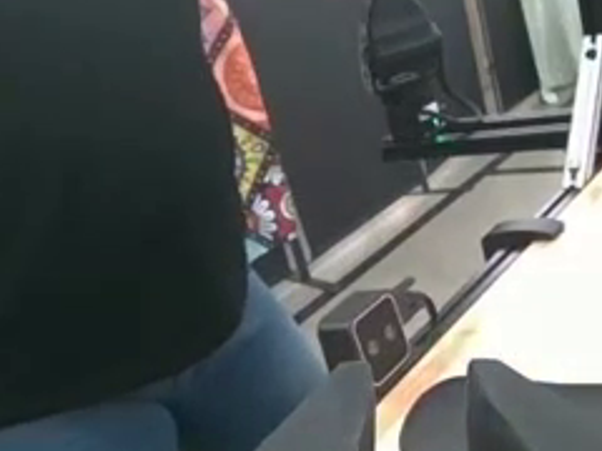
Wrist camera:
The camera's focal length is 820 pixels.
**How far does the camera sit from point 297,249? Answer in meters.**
3.091

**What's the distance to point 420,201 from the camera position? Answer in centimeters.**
353.7

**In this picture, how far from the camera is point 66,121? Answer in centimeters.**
54.1

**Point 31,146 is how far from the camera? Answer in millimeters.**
531

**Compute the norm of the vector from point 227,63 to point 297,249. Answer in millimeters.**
732

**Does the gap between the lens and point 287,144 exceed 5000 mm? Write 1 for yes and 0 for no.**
0

